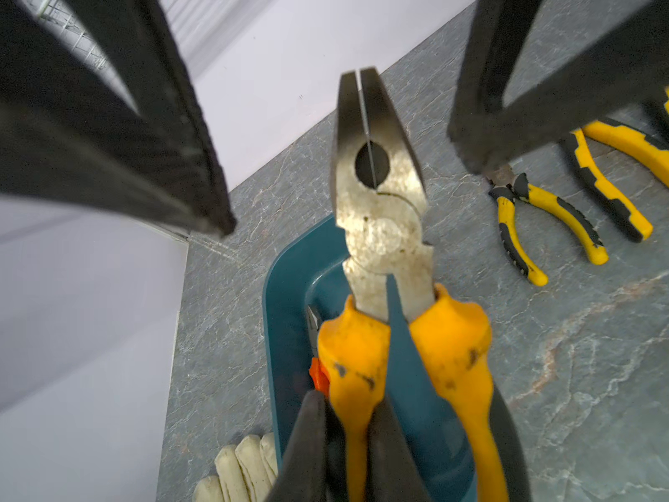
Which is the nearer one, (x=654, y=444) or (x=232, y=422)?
(x=654, y=444)

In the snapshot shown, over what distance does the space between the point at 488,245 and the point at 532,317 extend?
2.72 inches

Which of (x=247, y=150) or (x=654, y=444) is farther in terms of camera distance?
(x=247, y=150)

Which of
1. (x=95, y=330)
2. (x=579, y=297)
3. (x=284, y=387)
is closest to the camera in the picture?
(x=579, y=297)

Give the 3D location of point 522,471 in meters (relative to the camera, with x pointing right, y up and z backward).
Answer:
(0.049, -0.053, -0.073)

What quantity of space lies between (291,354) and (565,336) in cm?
24.2

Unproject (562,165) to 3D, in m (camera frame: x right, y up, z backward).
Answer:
(0.208, 0.073, -0.253)

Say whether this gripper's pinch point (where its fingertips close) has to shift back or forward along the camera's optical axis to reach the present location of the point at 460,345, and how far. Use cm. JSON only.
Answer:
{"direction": "back", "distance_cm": 2.6}

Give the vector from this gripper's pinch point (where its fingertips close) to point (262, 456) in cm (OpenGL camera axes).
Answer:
(-7.7, -15.2, -20.4)

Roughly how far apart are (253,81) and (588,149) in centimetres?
44.8

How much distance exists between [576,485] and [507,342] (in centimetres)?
8.8

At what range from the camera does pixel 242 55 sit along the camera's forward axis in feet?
1.406

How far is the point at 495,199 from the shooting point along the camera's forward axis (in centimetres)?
27.6

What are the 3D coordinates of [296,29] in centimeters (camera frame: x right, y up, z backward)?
(-5.5, 30.5, -41.0)

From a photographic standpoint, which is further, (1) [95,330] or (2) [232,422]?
(1) [95,330]

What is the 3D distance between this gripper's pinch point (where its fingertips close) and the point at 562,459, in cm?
19.8

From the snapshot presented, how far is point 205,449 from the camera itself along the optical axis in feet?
1.230

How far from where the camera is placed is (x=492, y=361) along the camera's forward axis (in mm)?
231

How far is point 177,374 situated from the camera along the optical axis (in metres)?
0.466

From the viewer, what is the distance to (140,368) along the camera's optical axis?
0.500 metres

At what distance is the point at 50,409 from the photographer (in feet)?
1.304

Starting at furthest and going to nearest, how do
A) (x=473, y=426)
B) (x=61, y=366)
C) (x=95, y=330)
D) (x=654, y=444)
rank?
1. (x=95, y=330)
2. (x=61, y=366)
3. (x=654, y=444)
4. (x=473, y=426)

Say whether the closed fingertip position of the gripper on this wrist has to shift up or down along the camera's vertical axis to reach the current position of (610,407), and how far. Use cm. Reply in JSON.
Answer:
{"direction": "down", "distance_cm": 4.8}

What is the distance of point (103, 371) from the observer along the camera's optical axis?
1.501 feet

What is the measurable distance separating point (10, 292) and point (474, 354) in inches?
23.74

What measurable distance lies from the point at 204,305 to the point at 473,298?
42.8 cm

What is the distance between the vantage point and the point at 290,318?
331mm
